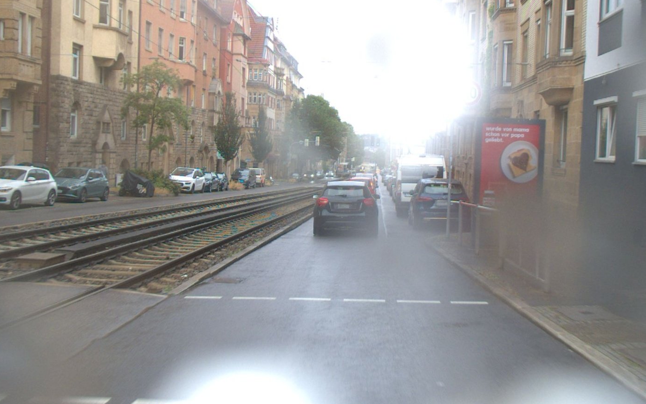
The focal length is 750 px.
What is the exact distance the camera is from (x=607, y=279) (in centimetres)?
1037

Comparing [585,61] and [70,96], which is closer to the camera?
[585,61]

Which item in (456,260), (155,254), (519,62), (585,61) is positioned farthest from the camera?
(519,62)

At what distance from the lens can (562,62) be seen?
22449 mm

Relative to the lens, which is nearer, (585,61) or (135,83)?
(585,61)

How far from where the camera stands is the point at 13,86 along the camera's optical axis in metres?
33.8

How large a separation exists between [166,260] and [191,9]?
172ft

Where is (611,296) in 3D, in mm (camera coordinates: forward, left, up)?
(8943, -3458, -1078)

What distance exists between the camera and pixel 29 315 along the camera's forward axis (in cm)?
783

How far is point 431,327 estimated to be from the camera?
7591 mm

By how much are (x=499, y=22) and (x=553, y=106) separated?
9.46m

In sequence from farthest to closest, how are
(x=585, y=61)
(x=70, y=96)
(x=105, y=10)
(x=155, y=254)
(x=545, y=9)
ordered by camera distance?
(x=105, y=10)
(x=70, y=96)
(x=545, y=9)
(x=585, y=61)
(x=155, y=254)

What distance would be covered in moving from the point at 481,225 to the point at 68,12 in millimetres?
33027

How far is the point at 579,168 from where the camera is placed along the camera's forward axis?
70.6ft

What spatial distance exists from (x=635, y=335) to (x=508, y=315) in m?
1.63

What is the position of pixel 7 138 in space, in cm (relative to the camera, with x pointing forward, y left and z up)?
(3501, 1459, 282)

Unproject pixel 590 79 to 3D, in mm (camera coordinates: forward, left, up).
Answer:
(20674, -7496, 3271)

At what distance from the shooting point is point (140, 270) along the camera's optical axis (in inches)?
487

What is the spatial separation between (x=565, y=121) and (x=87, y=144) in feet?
97.7

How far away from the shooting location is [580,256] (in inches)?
526

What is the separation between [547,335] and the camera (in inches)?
282

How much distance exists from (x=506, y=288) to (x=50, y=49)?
119 feet
